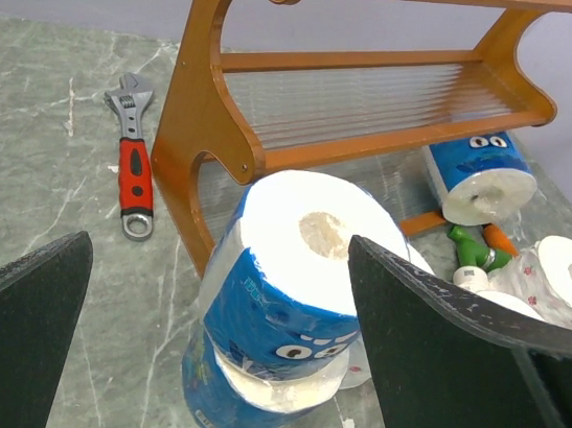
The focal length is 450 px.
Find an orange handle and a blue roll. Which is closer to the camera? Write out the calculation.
Orange handle: at (134, 177), depth ~ 49.4 cm
Blue roll: at (278, 315), depth ~ 24.4 cm
Compare the depths: 24.4 < 49.4
Closer: blue roll
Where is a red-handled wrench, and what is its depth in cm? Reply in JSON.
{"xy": [128, 99], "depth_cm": 57.0}
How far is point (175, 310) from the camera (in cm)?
42.9
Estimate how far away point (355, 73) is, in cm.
51.2
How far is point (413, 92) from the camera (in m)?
0.531
